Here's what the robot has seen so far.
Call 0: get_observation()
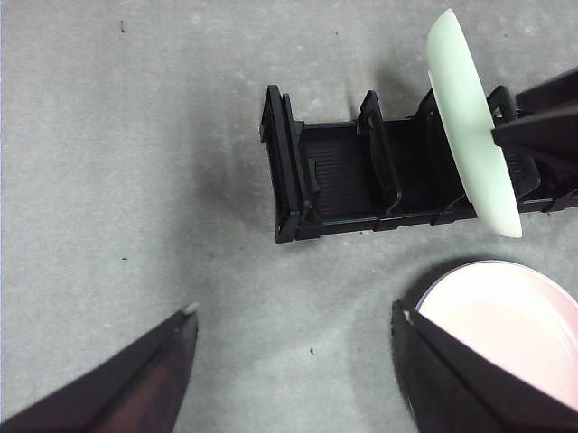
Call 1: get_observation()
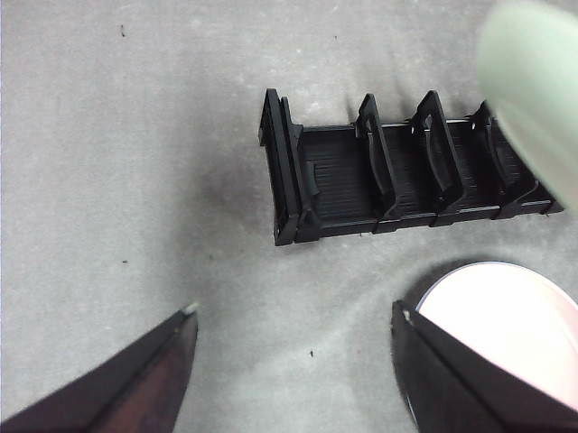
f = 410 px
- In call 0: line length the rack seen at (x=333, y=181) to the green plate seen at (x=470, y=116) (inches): 6.2
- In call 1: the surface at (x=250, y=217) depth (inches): 15.6
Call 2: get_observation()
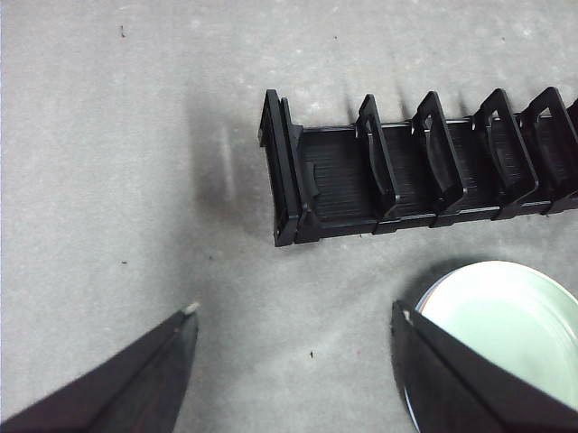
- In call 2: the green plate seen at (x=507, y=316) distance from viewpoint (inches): 15.9
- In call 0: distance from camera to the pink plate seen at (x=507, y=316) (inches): 15.8
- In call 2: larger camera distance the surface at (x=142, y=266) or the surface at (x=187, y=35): surface at (x=187, y=35)
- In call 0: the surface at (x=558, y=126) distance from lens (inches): 9.0
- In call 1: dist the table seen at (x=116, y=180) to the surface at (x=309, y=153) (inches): 7.4
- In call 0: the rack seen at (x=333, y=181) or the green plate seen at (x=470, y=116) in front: green plate
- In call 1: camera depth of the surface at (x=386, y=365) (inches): 14.6
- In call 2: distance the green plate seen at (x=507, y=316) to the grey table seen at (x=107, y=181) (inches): 15.9
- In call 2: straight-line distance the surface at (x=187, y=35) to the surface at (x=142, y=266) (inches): 10.3
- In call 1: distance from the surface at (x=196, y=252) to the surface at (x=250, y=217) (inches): 2.4
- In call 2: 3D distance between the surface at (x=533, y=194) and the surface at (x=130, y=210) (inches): 15.9
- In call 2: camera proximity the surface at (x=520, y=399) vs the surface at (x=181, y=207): surface at (x=520, y=399)
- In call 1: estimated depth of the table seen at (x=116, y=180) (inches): 15.2
